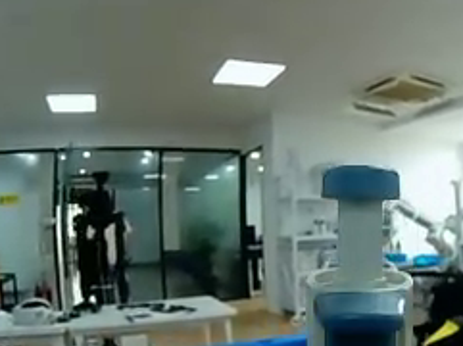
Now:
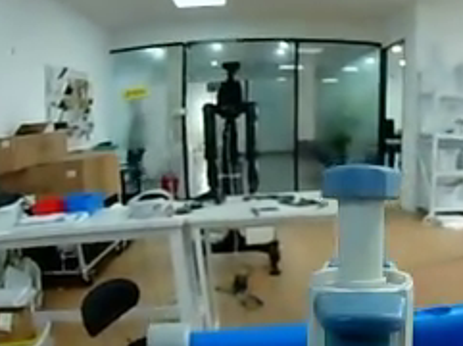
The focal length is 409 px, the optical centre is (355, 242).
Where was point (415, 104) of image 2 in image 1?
[275, 209]
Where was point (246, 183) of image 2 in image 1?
[118, 294]
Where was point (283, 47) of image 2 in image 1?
[147, 156]
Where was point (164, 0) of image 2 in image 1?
[40, 103]
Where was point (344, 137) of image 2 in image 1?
[208, 246]
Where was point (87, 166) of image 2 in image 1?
out of view
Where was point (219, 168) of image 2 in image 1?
[92, 279]
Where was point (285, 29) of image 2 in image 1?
[150, 137]
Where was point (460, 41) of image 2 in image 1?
[314, 144]
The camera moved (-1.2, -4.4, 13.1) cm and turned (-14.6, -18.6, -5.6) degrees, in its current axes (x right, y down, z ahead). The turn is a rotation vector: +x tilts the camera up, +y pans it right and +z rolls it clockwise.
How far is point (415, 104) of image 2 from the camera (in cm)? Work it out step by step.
Match in image 1: (275, 209)
Lens distortion: too large to triangulate
Depth ≈ 457.9 cm
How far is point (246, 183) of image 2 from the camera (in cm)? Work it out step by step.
Match in image 1: (118, 294)
Lens distortion: too large to triangulate
Depth ≈ 304.1 cm
